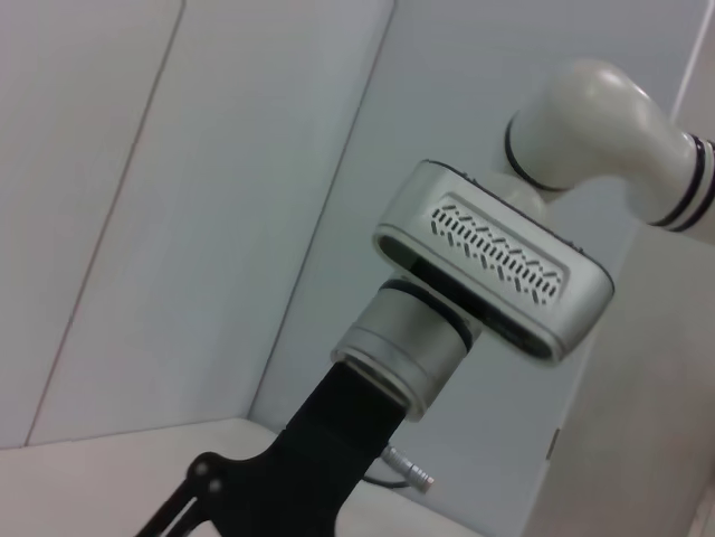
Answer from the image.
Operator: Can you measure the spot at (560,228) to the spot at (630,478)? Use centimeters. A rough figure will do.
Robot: 88 centimeters
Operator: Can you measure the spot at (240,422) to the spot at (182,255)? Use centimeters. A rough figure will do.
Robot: 30 centimeters
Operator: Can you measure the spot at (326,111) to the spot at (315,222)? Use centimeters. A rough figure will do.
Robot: 15 centimeters
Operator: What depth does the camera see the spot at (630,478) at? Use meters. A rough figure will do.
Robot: 1.47 meters
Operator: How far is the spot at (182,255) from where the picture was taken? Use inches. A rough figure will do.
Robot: 27 inches
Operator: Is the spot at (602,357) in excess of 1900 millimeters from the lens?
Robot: no
